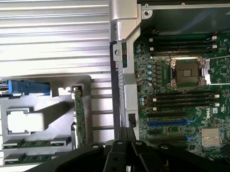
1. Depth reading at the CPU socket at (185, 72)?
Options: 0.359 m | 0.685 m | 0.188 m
0.359 m
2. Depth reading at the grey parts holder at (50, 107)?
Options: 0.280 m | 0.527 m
0.280 m
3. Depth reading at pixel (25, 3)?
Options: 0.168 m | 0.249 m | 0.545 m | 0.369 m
0.369 m
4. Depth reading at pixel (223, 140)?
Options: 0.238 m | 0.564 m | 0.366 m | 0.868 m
0.366 m
